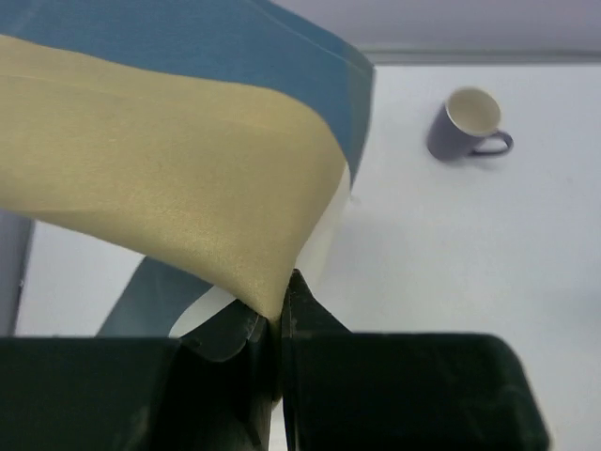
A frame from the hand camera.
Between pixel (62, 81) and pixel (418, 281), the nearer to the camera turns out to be pixel (62, 81).
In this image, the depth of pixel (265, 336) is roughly 8.5 cm.
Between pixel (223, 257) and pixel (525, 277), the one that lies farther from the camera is pixel (525, 277).
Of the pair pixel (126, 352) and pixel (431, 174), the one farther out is pixel (431, 174).
